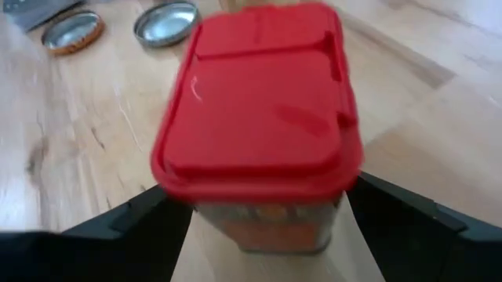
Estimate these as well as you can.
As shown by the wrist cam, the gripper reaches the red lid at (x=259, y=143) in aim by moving up.
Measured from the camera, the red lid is 0.053 meters away.
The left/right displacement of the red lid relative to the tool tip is 0.009 meters to the left.
